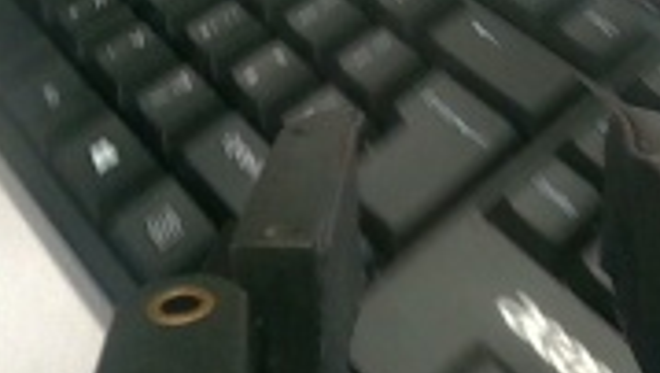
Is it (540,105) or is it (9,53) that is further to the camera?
(9,53)

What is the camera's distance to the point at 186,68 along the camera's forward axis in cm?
18.1

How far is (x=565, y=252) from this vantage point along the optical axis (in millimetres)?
144

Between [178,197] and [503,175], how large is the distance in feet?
0.211

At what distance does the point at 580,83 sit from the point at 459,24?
0.100ft

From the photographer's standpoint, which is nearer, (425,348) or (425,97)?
(425,348)

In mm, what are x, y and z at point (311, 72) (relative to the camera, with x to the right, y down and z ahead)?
(-4, -25, 175)

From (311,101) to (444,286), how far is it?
50 mm

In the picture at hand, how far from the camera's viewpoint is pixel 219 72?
0.181 meters

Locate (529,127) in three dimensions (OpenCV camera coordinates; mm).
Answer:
(41, -12, 159)

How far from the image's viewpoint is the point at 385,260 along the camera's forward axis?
0.498ft

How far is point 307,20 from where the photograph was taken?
0.597 feet

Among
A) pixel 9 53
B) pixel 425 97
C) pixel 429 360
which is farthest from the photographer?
pixel 9 53

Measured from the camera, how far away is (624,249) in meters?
0.094

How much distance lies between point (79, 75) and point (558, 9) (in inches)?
4.43

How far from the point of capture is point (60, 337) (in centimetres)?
17.2

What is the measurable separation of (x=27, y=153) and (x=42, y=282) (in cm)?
2.8

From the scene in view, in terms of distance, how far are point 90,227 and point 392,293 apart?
6.4 cm

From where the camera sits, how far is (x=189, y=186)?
0.169 m

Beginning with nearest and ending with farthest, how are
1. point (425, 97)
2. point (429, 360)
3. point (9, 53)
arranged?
point (429, 360) < point (425, 97) < point (9, 53)

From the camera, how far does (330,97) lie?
17.0cm

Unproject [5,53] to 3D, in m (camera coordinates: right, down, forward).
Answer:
(-0.076, -0.032, 0.194)
